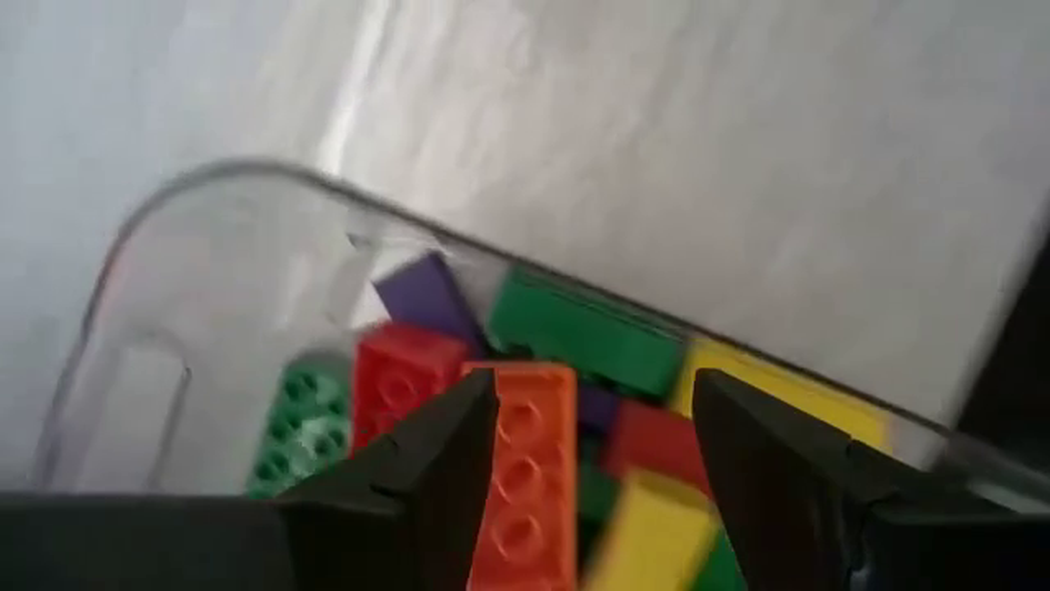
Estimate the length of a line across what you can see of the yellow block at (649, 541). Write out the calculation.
Real size: about 3.0 cm
Edge pixels: (608, 526), (703, 562)
Apparent size = sqrt((703 - 608)^2 + (562 - 526)^2) = 102 px
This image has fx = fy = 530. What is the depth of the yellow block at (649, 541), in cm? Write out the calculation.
Distance = focal length * real size / apparent size = 530 * 3.0 / 102 = 15.6 cm
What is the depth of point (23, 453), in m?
0.21
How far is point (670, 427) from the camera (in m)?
0.17
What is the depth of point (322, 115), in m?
0.20
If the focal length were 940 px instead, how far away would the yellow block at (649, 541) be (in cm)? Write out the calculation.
Distance = focal length * real size / apparent size = 940 * 3.0 / 102 = 27.6 cm
